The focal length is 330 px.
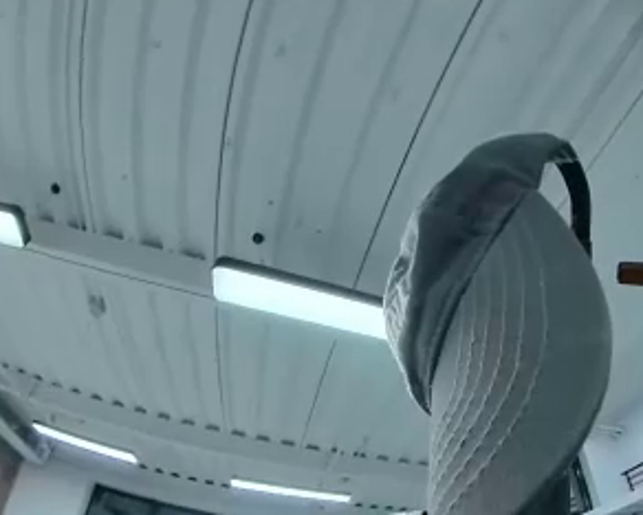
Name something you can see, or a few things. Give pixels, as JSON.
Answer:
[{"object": "dark cap", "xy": [498, 322]}]

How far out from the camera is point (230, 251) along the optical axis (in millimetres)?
1780

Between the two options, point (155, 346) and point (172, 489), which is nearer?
point (155, 346)

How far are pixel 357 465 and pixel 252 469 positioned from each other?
1.290 m

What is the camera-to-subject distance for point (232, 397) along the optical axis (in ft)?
8.319

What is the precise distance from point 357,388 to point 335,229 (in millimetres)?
1229

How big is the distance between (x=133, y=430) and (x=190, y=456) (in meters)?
0.843

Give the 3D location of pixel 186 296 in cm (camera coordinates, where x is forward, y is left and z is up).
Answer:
(200.2, 79.2, -19.7)

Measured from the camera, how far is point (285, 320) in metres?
1.974

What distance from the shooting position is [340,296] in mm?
1330

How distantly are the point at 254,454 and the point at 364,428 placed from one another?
1.146 meters

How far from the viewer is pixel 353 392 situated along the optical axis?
7.486ft

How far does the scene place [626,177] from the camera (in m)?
1.126

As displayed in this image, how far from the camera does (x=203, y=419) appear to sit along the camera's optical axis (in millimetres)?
2820

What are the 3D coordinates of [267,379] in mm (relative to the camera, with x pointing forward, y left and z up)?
(2335, 414, -846)

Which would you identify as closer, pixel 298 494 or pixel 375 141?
pixel 375 141

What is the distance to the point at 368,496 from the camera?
353.4 cm

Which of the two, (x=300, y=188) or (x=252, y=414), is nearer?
(x=300, y=188)
